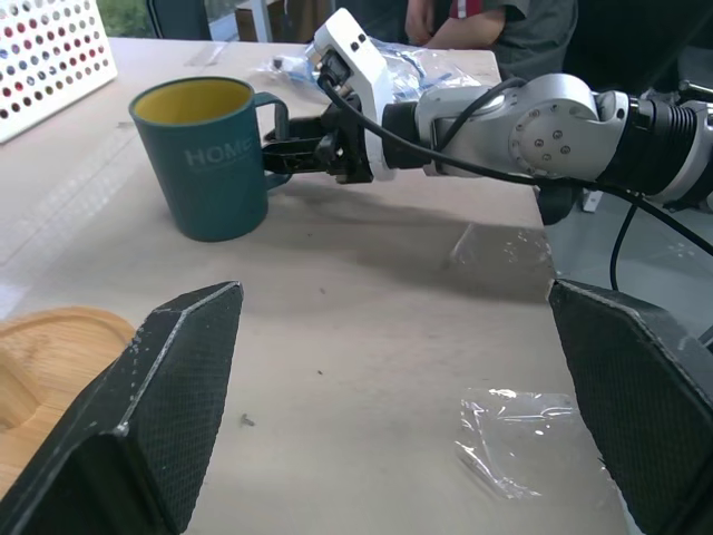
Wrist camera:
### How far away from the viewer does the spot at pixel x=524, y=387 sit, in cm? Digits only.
23.4

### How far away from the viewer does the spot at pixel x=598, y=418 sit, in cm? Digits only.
8.1

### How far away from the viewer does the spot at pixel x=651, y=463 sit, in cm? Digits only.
6.7

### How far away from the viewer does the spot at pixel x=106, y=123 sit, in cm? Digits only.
46.8

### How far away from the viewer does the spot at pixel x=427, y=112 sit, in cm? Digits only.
28.3

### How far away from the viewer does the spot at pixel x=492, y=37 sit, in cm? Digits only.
87.2

